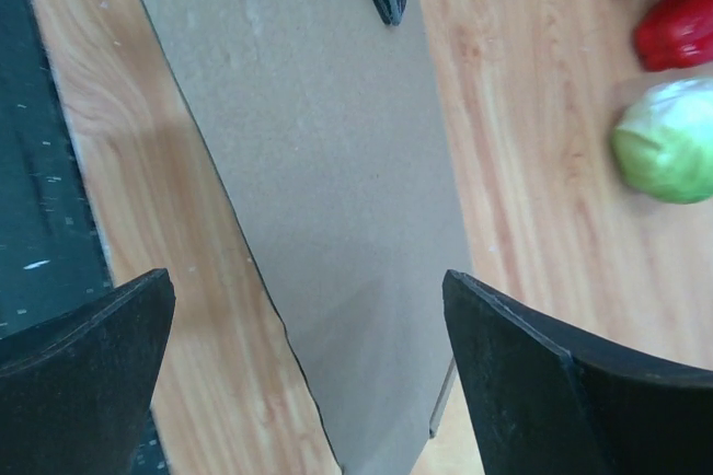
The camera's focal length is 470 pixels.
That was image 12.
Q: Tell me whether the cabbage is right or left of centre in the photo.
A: Right
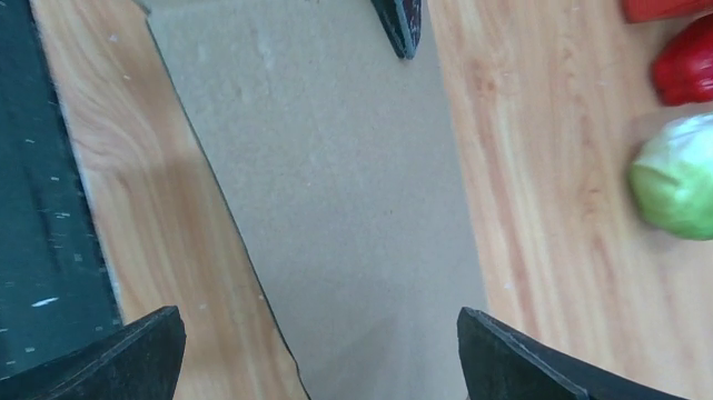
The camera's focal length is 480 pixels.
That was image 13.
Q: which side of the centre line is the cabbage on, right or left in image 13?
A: Right
